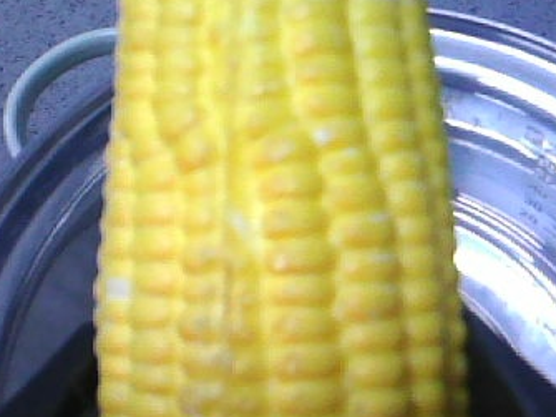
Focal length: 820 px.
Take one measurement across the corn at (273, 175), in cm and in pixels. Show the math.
True size ≈ 4.2 cm
Edge pixels: (106, 182), (448, 168)
Apparent size = √((448 − 106)² + (182 − 168)²) = 342 px
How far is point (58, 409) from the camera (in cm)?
8.4
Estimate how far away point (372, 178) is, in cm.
9.2
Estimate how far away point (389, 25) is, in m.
0.100
